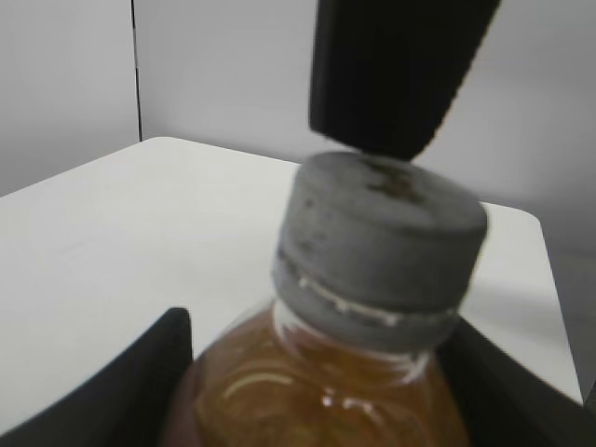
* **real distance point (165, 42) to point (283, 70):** 0.193 meters.
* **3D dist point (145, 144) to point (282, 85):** 0.230 meters.
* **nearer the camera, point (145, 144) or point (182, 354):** Point (182, 354).
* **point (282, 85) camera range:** 0.670 meters.
